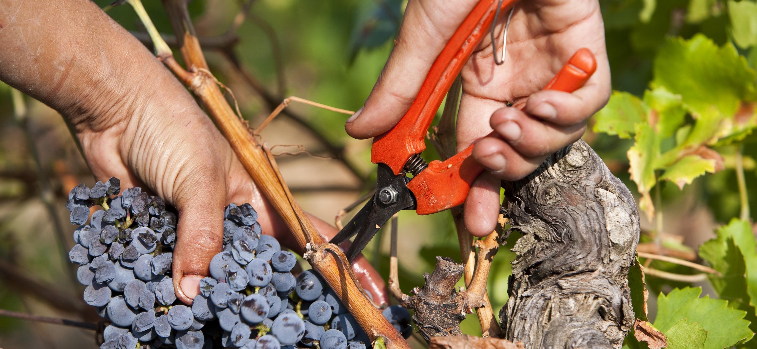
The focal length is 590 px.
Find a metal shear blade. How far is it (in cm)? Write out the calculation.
Position in the image: (377, 210)
Edges: (347, 258), (404, 176)
Apparent size = √((404 - 347)² + (258 - 176)²) = 100 px
Real size ≈ 4.6 cm
Depth = focal length × real size / apparent size = 590 × 4.6 / 100 = 27.1 cm
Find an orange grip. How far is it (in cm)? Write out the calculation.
Position in the image: (466, 168)
Edges: (416, 209), (593, 56)
Apparent size = √((593 - 416)² + (209 - 56)²) = 234 px
Real size ≈ 10.1 cm
Depth = focal length × real size / apparent size = 590 × 10.1 / 234 = 25.5 cm
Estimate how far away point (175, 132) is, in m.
0.28
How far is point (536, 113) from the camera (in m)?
0.22
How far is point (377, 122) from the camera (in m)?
0.26
